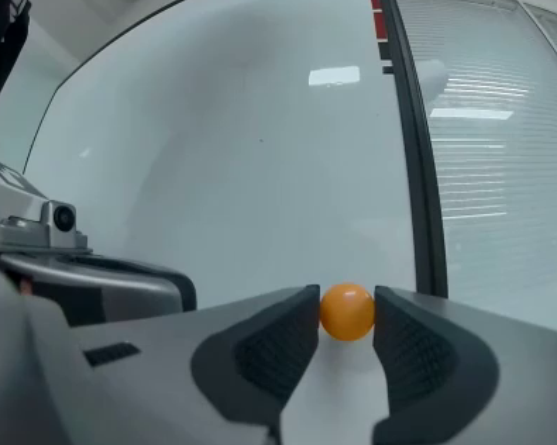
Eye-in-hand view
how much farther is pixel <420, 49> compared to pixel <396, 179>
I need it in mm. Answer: 372 mm.
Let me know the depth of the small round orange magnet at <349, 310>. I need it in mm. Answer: 105 mm.
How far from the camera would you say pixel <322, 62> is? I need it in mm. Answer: 167 mm.
